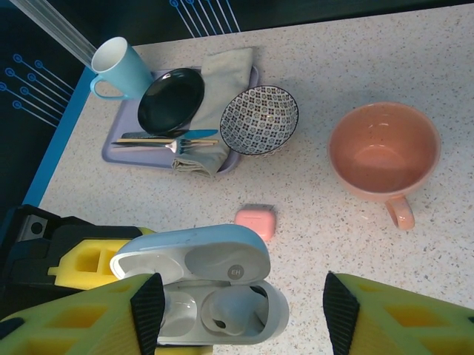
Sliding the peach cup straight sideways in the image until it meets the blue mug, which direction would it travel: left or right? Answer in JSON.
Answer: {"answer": "left"}
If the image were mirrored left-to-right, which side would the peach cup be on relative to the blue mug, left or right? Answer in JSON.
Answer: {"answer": "left"}
